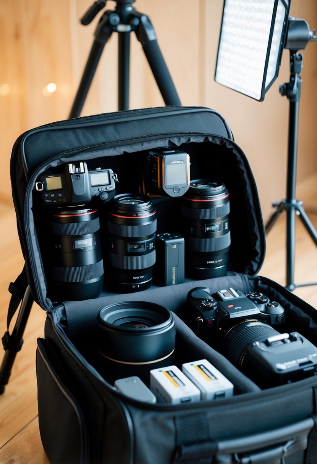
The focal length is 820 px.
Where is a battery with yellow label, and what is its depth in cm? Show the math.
Pixel: (208, 380)
Edges: (186, 363), (230, 396)
Size in the image = √((230 − 186)² + (396 − 363)²) = 55 px
Real size ≈ 7.1 cm
Distance = focal length × real size / size in the image = 820 × 7.1 / 55 = 105.9 cm
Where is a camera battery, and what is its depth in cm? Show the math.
Pixel: (169, 259)
Edges: (169, 232), (169, 285)
Size in the image = 285 − 232 = 53 px
Real size ≈ 8.2 cm
Distance = focal length × real size / size in the image = 820 × 8.2 / 53 = 126.9 cm
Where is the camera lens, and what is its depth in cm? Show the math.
Pixel: (206, 228)
Edges: (206, 179), (207, 278)
Size in the image = √((207 − 206)² + (278 − 179)²) = 99 px
Real size ≈ 15.6 cm
Distance = focal length × real size / size in the image = 820 × 15.6 / 99 = 129.2 cm
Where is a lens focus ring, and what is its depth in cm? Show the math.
Pixel: (247, 339)
Edges: (228, 356), (266, 324)
Size in the image = √((266 − 228)² + (356 − 324)²) = 50 px
Real size ≈ 7.1 cm
Distance = focal length × real size / size in the image = 820 × 7.1 / 50 = 116.4 cm
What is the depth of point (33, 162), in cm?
115.5
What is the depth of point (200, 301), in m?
1.218
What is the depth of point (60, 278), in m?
1.212
